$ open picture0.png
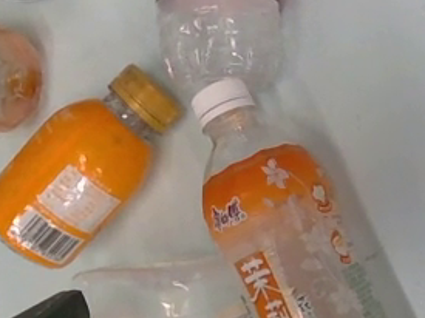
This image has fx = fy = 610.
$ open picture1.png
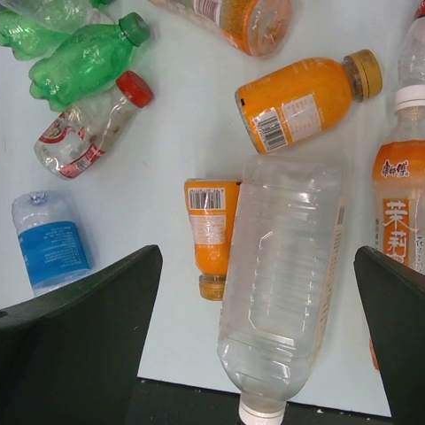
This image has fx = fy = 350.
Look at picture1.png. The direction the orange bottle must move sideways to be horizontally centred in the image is left.
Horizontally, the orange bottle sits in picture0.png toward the left.
